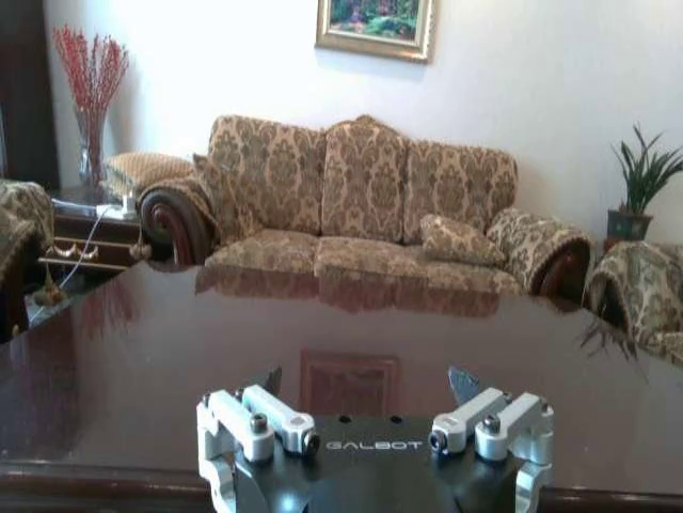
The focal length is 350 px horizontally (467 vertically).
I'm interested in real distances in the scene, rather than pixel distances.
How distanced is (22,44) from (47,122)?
36.5 cm

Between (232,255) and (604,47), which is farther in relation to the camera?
(604,47)

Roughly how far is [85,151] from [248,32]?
4.040 ft

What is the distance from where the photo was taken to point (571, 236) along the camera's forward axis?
5.639 feet

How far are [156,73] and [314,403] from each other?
2.462 metres

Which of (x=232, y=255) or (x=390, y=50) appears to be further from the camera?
(x=390, y=50)

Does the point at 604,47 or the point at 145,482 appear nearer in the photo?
the point at 145,482

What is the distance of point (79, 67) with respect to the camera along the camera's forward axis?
2.201 m

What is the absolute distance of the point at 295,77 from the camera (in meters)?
2.480

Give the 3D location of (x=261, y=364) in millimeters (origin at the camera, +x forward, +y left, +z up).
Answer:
(789, 190, -177)

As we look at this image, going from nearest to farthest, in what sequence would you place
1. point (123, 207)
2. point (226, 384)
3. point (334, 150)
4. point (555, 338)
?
point (226, 384)
point (555, 338)
point (123, 207)
point (334, 150)

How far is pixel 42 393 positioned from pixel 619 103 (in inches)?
134.95

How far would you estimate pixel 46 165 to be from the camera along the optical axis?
2.374 meters

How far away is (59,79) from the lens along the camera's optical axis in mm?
2397

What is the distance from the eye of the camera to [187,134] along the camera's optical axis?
8.200 ft

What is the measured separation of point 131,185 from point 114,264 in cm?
38.3

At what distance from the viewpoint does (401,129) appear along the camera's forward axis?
101.31 inches

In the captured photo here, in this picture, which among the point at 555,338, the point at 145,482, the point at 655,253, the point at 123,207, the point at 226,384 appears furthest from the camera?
the point at 123,207

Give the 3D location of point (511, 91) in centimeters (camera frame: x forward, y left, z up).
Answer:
(255.3, -123.0, 94.0)

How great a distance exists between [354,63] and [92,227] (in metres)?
1.805

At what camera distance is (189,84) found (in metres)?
2.448

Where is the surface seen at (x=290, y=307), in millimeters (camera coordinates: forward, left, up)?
(1103, 173, -109)

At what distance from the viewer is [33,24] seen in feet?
7.341
